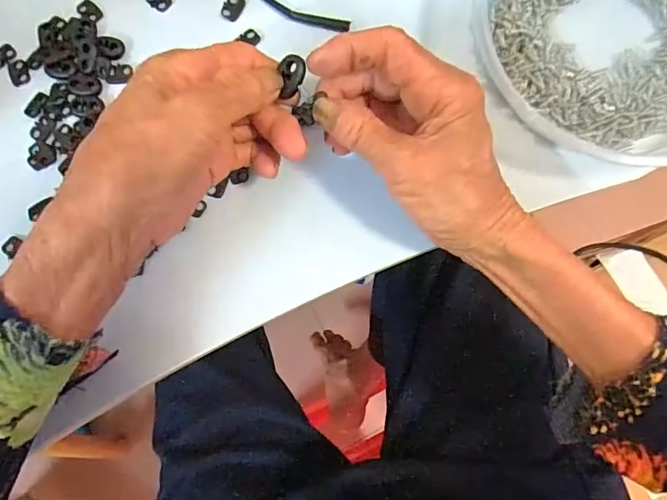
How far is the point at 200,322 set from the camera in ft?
0.94

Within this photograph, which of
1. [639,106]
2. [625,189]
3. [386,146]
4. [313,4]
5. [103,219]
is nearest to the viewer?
[103,219]

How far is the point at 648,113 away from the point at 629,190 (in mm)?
1321

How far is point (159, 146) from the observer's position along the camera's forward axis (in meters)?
0.18

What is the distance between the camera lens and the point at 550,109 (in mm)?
287

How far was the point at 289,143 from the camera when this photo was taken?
0.778ft

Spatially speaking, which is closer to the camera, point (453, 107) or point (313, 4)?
point (453, 107)

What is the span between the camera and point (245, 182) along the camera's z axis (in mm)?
297

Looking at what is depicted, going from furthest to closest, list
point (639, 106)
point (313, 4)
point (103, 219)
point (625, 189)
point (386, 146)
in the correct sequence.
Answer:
1. point (625, 189)
2. point (313, 4)
3. point (639, 106)
4. point (386, 146)
5. point (103, 219)

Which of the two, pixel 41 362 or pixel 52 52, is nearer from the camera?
pixel 41 362

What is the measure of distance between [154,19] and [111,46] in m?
0.04

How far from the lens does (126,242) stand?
0.20m

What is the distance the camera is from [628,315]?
23.3 cm

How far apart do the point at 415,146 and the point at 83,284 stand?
16.3cm

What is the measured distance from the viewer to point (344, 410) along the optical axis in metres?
0.69

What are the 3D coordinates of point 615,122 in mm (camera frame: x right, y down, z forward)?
(172, -78, 284)

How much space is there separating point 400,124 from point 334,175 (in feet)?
0.17

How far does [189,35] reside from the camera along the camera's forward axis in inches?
12.46

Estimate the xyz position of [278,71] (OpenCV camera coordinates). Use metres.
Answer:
(-0.028, -0.091, 0.237)

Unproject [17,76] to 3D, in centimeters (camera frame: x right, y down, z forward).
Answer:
(-21.2, -11.6, 31.3)

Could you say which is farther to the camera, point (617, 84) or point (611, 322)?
point (617, 84)

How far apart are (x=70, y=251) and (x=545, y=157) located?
10.60 inches

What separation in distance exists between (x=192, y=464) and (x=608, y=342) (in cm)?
34.2
